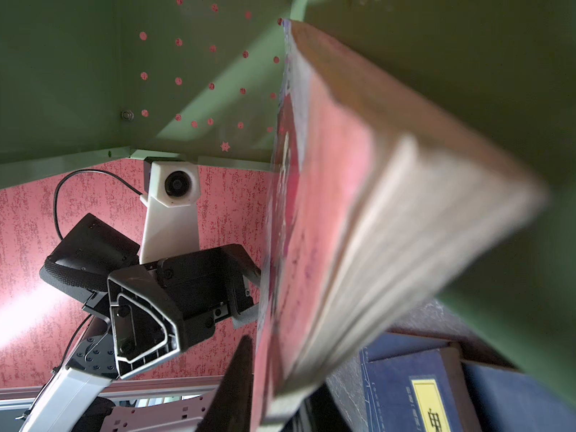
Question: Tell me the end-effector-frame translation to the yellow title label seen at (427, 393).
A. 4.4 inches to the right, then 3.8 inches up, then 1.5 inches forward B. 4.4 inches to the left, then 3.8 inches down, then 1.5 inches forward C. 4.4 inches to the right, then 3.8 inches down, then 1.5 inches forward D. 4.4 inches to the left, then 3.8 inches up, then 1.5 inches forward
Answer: C.

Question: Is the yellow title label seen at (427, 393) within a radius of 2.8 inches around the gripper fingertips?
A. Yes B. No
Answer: B.

